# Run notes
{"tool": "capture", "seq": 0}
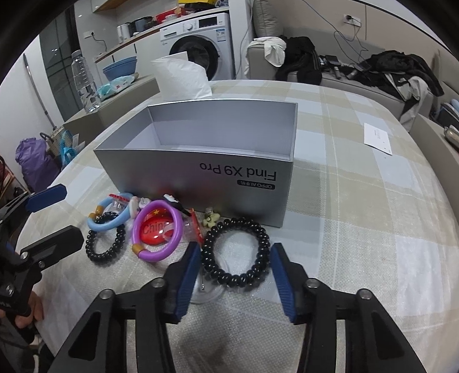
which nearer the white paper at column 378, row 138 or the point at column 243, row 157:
point at column 243, row 157
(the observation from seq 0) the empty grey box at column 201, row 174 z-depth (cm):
12.1
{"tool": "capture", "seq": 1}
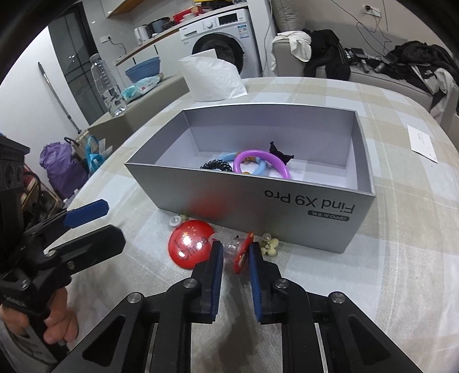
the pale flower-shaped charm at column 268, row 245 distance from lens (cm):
12.3
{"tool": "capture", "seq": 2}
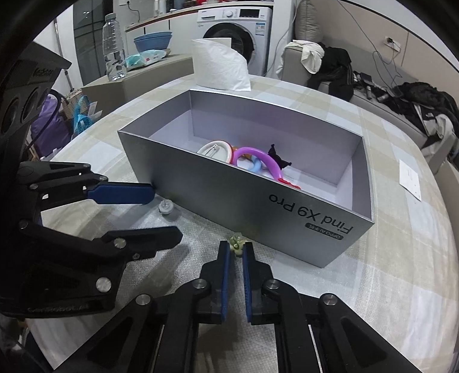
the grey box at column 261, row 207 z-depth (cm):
10.2
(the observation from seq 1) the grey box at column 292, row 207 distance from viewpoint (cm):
9.5
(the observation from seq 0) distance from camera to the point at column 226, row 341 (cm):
8.3
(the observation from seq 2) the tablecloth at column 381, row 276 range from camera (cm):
10.3
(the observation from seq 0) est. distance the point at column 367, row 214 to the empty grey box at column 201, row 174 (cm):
14.7
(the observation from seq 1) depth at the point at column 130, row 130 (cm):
44.1
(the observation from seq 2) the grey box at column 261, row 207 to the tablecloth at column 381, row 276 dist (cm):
12.7
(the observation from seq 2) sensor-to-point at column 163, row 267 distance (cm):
11.7
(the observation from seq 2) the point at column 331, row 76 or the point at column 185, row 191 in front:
point at column 185, row 191
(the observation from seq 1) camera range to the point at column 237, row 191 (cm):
10.5
